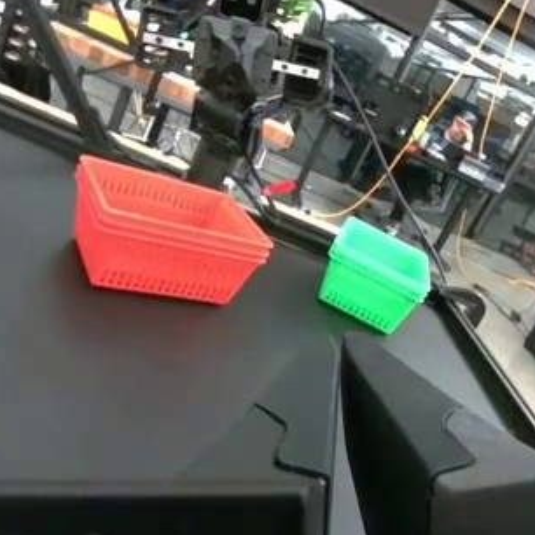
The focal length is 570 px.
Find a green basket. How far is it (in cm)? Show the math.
Position in the image: (378, 271)
Endpoints: (330, 255), (422, 301)
Size in pixels = √((422 − 330)² + (301 − 255)²) = 103 px
Physical size ≈ 11.1 cm
Depth = focal length × physical size / size in pixels = 570 × 11.1 / 103 = 61.4 cm
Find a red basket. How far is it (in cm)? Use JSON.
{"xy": [172, 243], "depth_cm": 43.6}
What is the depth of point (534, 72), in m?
4.503
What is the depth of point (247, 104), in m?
0.670
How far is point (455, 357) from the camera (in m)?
0.660
